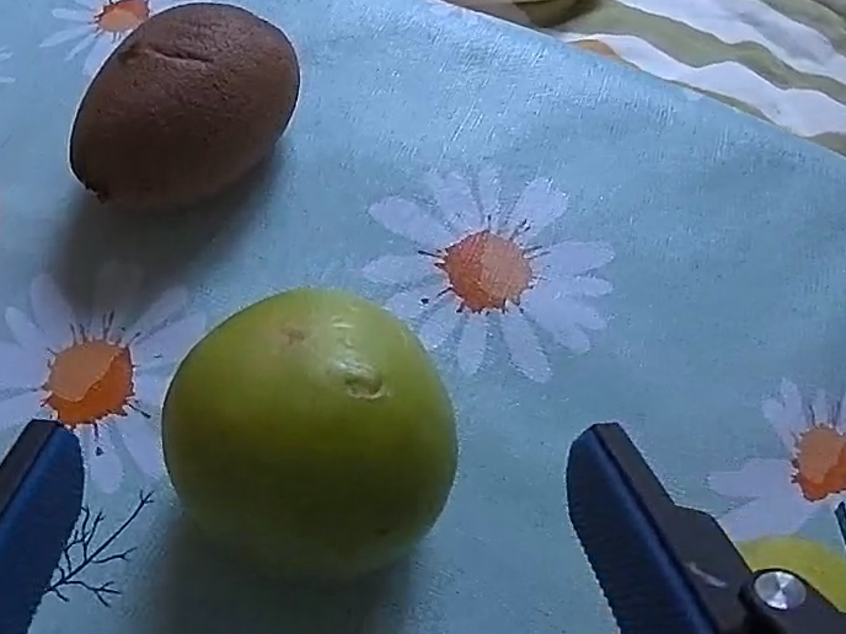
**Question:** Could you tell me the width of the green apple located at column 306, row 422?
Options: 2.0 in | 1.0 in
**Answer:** 2.0 in

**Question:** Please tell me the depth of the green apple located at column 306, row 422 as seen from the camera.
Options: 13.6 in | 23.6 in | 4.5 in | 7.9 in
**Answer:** 4.5 in

